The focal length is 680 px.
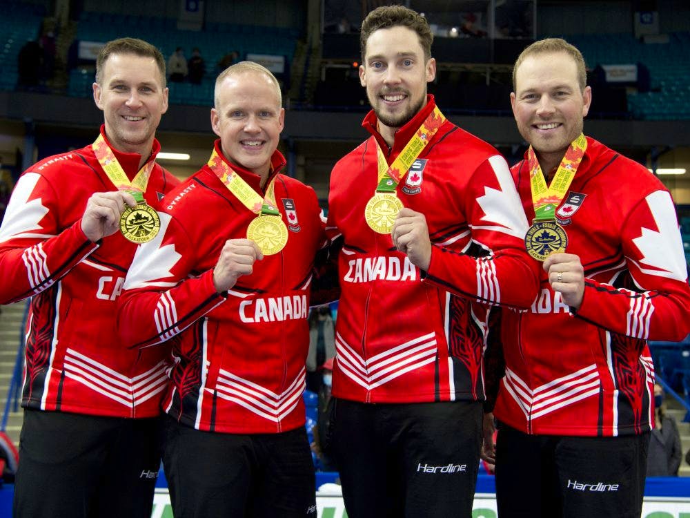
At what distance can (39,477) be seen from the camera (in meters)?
2.42

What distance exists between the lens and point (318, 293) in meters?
2.74

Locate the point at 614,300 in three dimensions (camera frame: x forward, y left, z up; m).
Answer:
(2.17, -0.87, -0.13)

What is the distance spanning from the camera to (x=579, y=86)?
2469mm

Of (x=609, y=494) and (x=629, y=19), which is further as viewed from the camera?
(x=629, y=19)

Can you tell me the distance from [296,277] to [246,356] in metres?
0.35

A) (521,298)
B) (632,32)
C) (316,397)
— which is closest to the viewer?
(521,298)

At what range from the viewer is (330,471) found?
6.00 m

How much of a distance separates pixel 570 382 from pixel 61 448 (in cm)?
182

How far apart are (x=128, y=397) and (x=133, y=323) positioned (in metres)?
0.39

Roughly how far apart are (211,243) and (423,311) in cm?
80

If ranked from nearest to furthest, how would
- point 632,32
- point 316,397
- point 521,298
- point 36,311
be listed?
point 521,298 < point 36,311 < point 316,397 < point 632,32

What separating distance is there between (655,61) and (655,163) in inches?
159

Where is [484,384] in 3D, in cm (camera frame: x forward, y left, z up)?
(244, -50, -45)

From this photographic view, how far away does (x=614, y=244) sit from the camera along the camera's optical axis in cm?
232

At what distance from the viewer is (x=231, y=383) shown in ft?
7.61

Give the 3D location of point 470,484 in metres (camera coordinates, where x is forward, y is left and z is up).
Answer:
(2.18, -0.40, -0.73)

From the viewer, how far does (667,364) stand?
9.58m

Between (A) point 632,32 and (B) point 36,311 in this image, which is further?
(A) point 632,32

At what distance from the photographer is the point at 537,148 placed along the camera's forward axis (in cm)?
247

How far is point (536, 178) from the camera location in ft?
7.89

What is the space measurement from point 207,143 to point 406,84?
13048 mm

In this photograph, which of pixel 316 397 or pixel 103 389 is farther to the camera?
pixel 316 397
